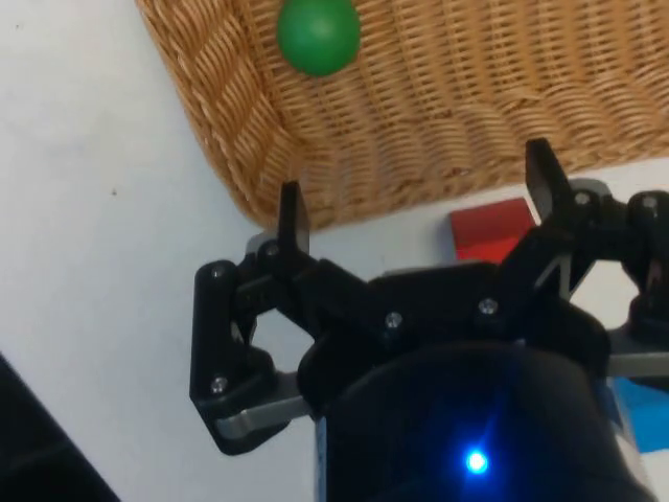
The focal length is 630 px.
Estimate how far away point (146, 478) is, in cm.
59.4
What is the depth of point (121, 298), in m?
0.479
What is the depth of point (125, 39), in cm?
37.3
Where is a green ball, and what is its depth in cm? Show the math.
Position in the image: (319, 35)
Edge pixels: (277, 38), (360, 38)
Apparent size = 360 − 277 = 83 px
Physical size ≈ 4.2 cm
Distance from the camera = focal length × physical size ÷ apparent size = 630 × 4.2 ÷ 83 = 31.9 cm
